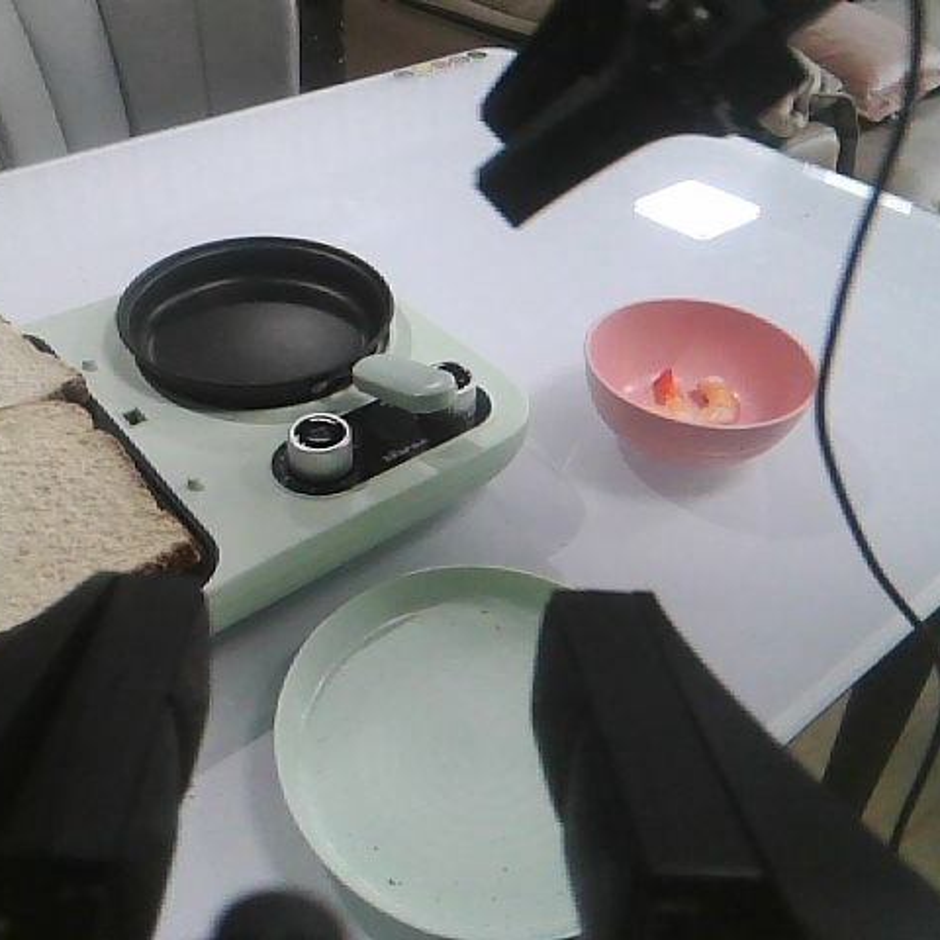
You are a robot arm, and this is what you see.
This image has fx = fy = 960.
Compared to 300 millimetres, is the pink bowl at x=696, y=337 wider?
No
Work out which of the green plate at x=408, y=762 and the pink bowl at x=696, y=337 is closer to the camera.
the green plate
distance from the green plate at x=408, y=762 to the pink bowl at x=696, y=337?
I get 35.5 centimetres.
